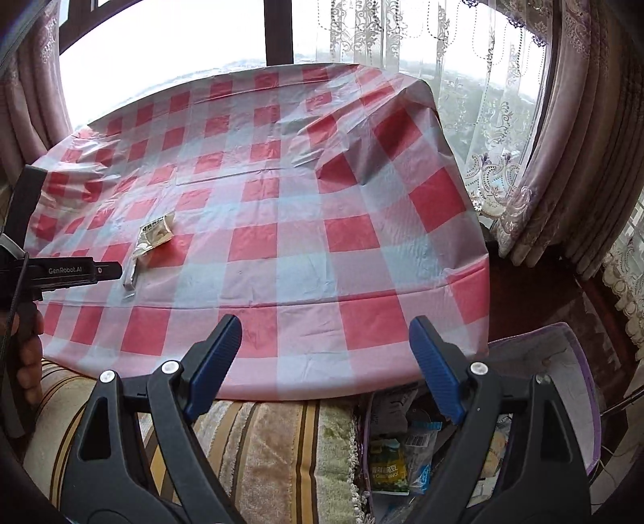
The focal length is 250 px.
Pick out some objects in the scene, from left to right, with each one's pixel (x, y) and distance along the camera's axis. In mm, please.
1. small beige snack packet: [157, 231]; 266 mm
2. red checkered tablecloth: [327, 209]; 316 mm

